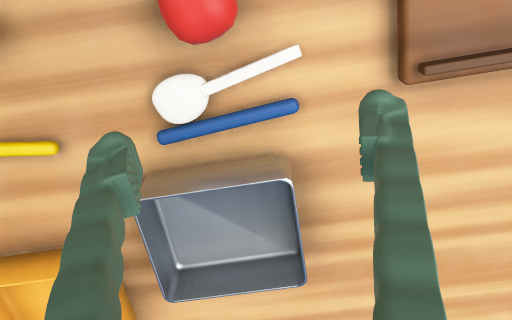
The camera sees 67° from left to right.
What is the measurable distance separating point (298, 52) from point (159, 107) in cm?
12.5

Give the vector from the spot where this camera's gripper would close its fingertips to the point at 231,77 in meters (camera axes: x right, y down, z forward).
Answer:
(-0.016, -0.058, 0.151)

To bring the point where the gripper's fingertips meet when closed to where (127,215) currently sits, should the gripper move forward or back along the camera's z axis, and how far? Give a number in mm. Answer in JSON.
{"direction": "back", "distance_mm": 29}

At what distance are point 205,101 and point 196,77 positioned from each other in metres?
0.02

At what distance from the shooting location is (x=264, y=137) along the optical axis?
0.36 m

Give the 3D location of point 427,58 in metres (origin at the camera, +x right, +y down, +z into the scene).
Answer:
(0.135, -0.080, 0.306)

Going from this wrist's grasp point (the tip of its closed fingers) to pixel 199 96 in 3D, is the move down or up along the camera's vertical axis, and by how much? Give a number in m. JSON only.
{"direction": "up", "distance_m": 0.043}

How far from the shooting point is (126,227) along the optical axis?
1.311ft

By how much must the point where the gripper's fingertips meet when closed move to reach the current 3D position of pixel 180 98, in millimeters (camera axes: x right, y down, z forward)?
(-59, -41, 153)

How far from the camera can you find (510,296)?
44.3 cm

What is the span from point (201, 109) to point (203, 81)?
24 millimetres

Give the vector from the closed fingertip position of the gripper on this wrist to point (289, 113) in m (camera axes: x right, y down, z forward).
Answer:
(0.033, -0.029, 0.162)

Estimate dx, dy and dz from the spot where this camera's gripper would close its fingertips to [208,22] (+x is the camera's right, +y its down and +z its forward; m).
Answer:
(-0.029, -0.084, 0.094)

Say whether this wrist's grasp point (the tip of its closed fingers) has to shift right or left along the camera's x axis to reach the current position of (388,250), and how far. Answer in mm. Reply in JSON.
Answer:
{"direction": "right", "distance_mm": 32}

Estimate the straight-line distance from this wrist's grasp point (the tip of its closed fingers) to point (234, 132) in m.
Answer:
0.18

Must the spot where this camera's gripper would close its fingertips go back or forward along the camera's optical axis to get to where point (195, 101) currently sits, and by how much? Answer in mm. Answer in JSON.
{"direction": "forward", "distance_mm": 156}

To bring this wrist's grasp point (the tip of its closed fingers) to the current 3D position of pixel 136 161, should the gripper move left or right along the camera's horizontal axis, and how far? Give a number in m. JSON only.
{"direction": "left", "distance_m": 0.048}

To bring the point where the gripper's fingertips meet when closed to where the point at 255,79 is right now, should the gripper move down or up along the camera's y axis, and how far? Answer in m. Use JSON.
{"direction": "up", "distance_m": 0.058}

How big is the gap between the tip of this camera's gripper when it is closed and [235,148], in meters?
0.19

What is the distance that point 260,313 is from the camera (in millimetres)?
453
